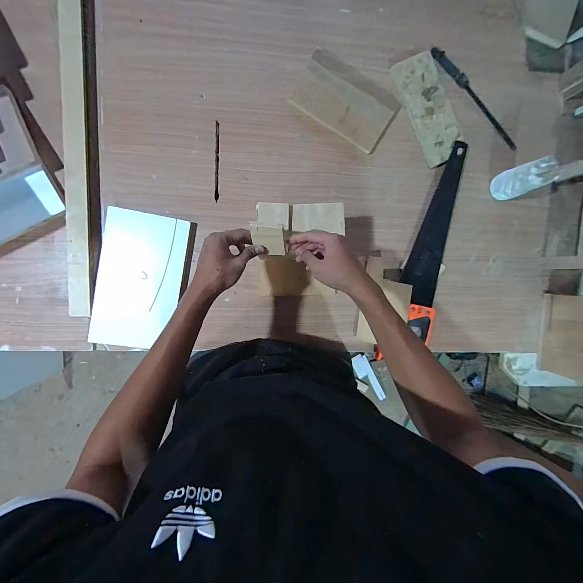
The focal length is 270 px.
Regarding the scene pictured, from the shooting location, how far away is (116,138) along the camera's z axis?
577 mm

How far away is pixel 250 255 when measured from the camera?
452mm

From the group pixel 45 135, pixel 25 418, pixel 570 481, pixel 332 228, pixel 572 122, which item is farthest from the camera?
pixel 25 418

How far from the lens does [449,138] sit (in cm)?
62.8

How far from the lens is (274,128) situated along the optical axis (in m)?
0.609

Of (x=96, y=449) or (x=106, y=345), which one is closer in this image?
(x=96, y=449)

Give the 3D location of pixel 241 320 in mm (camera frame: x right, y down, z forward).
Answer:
(-115, 67, 633)

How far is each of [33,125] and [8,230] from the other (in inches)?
8.60

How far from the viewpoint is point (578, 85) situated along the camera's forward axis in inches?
24.30

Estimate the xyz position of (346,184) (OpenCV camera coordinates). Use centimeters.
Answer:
(12.7, -24.3, 62.7)

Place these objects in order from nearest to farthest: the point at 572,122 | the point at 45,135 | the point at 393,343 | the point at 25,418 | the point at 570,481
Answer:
the point at 393,343 → the point at 45,135 → the point at 572,122 → the point at 570,481 → the point at 25,418

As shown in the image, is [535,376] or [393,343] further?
[535,376]

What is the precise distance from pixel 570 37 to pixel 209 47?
0.811 meters

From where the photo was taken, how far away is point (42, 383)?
1275mm

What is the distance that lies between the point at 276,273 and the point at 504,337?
1.951 ft

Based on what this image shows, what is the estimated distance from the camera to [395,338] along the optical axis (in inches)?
15.26

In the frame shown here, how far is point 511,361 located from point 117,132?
1068 millimetres

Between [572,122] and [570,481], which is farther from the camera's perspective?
[570,481]

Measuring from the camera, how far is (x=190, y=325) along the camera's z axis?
1.252 ft

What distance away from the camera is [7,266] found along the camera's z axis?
22.69 inches

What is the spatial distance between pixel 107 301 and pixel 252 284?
31.0cm

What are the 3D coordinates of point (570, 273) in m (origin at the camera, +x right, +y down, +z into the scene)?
(0.706, -0.045, 0.695)

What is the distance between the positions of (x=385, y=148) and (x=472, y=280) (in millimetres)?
381
